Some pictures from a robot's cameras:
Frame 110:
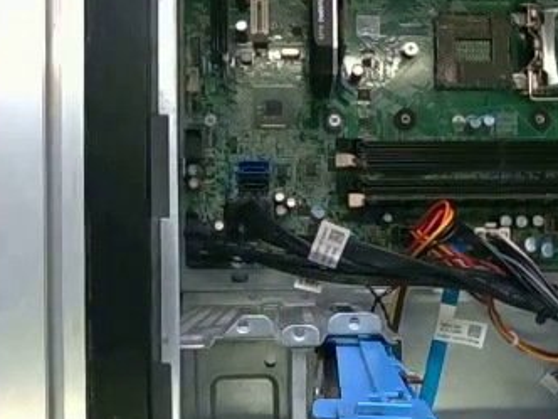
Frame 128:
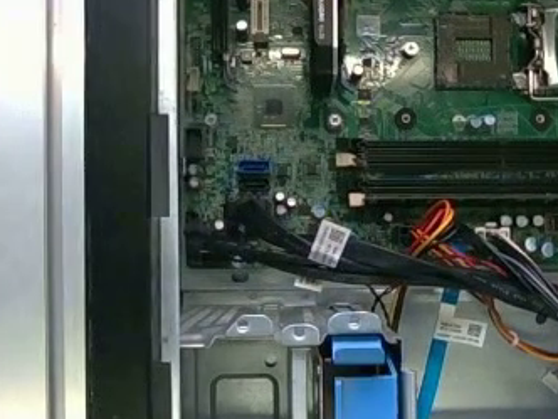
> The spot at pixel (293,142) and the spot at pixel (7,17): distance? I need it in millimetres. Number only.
176
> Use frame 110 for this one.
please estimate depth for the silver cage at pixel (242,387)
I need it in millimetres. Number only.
365
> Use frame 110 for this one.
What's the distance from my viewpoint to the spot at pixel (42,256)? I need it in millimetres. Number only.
378
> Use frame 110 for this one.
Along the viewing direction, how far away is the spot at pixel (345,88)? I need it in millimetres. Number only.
361
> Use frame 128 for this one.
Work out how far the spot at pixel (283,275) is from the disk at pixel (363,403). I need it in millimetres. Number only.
153
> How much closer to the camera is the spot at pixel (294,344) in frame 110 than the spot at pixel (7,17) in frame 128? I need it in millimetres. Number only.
173
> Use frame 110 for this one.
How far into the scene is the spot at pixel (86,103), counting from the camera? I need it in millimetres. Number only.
202
